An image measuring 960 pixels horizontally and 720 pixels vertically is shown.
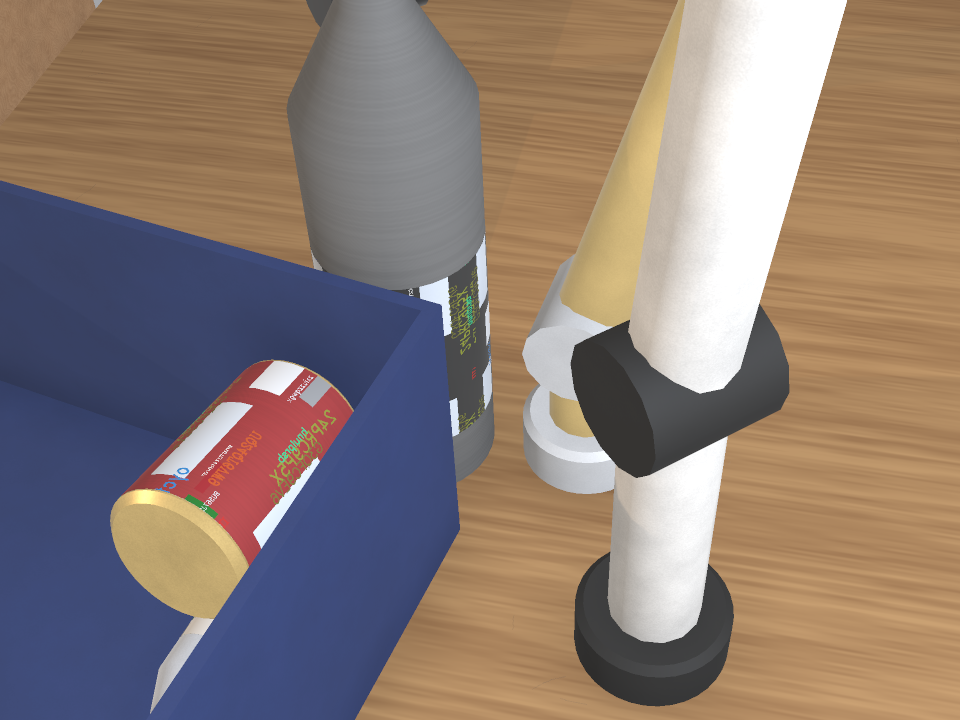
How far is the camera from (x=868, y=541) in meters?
0.69

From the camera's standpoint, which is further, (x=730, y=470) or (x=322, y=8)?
(x=322, y=8)

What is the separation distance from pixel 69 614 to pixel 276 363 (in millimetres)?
184

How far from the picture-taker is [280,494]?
0.57m

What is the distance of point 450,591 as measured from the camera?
67.9 cm

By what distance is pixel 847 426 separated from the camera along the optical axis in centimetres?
74.7

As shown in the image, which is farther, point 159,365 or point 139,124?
point 139,124

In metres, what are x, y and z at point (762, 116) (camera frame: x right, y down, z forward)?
(0.083, -0.071, 0.377)

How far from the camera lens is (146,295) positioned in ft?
2.18

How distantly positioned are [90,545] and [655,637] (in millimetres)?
312

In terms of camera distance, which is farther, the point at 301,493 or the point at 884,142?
the point at 884,142

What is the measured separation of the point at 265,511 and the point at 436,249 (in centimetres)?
14.4

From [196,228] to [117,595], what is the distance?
302 mm

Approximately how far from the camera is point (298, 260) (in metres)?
0.87

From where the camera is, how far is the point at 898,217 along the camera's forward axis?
0.87m

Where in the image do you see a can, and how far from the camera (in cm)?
(226,485), 55.7 cm

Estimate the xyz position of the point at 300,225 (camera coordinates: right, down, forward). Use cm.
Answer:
(-12.4, -9.3, 89.2)

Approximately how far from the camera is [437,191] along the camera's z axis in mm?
580
